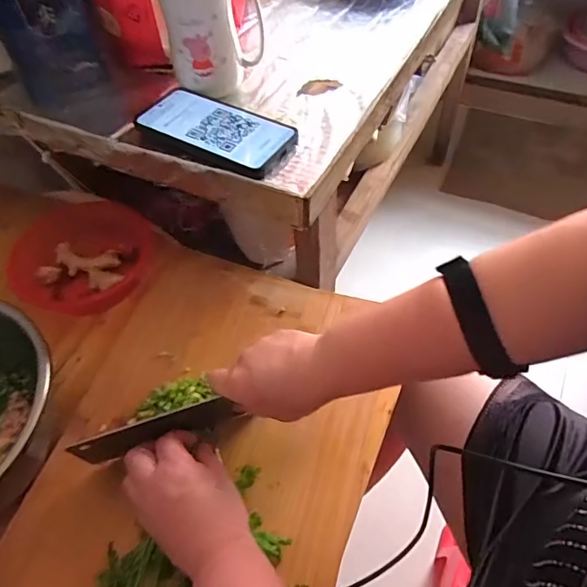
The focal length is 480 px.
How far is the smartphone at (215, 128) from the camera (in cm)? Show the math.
Edge pixels: (146, 108), (285, 157)
Actual size parallel to the image plane ≈ 15.1 cm
Size in the image = √((285 - 146)² + (157 - 108)²) = 147 px
Depth = focal length × actual size / size in the image = 480 × 15.1 / 147 = 49.3 cm
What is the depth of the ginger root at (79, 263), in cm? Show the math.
Edge pixels: (37, 269), (123, 277)
Actual size parallel to the image plane ≈ 11.3 cm
Size in the image = √((123 - 37)² + (277 - 269)²) = 86 px
Depth = focal length × actual size / size in the image = 480 × 11.3 / 86 = 63.1 cm
